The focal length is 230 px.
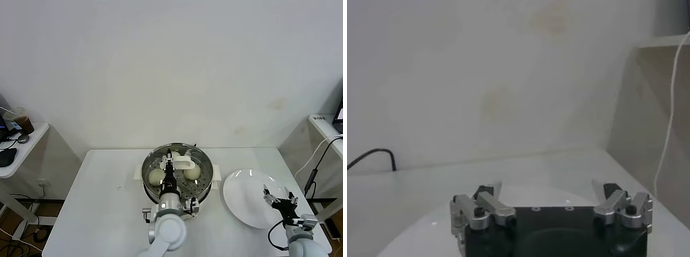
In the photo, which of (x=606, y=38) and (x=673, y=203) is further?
(x=673, y=203)

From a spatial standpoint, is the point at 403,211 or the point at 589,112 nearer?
the point at 403,211

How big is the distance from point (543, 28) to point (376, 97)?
40.4 centimetres

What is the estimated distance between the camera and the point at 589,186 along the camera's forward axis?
17.05 inches

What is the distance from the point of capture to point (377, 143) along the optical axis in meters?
0.56

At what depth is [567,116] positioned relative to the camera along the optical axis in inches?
22.61

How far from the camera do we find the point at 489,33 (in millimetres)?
515

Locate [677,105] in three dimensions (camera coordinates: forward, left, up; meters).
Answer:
(0.572, -0.420, 0.060)

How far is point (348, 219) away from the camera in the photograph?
0.41 metres

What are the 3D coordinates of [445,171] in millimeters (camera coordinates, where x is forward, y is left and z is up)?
(552, 169, -101)

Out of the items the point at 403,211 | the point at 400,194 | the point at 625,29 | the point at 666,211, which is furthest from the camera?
the point at 625,29

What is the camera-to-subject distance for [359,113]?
0.55 m

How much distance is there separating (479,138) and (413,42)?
25.5cm

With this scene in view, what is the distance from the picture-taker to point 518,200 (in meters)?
0.40

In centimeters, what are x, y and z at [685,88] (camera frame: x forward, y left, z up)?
(55.7, -43.0, 10.2)

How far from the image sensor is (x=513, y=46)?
0.52m

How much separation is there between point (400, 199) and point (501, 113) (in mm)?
275

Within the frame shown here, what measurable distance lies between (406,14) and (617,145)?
580 millimetres

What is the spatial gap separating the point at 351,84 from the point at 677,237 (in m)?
0.67

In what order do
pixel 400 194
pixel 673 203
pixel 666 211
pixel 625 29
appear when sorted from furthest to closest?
pixel 673 203, pixel 625 29, pixel 400 194, pixel 666 211

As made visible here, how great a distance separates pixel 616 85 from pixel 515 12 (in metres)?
0.29

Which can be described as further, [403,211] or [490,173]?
[490,173]

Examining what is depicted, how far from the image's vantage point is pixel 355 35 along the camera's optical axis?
50.6 cm
